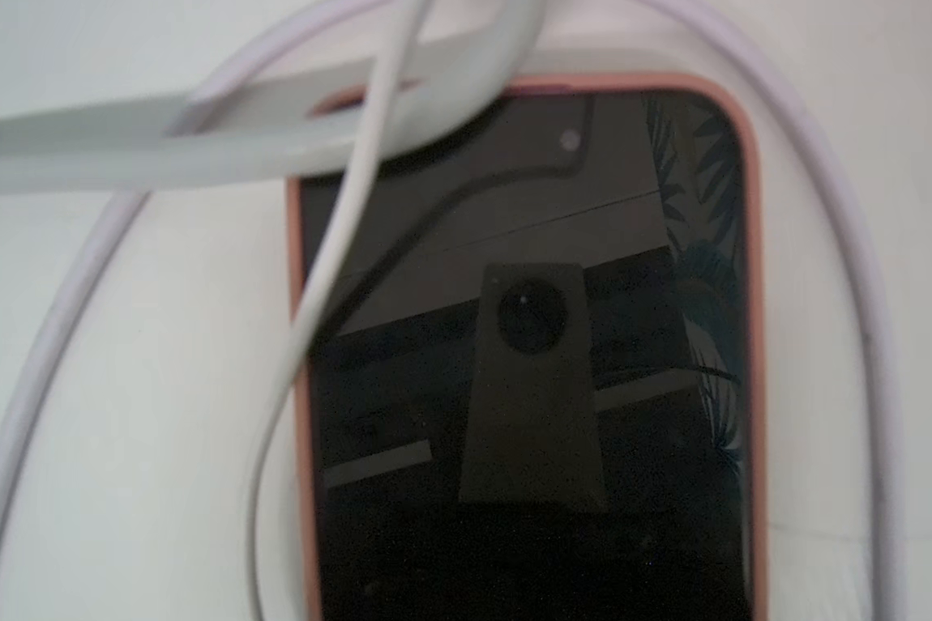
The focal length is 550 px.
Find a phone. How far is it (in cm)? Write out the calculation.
Position in the image: (528, 414)
Opposite edges: (296, 460), (760, 453)
Apparent span = √((760 − 296)² + (460 − 453)²) = 464 px
True span ≈ 7.1 cm
Distance = focal length × true span / apparent span = 550 × 7.1 / 464 = 8.4 cm
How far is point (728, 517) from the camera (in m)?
0.08
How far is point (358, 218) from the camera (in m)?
0.08
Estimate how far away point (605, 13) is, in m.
0.10
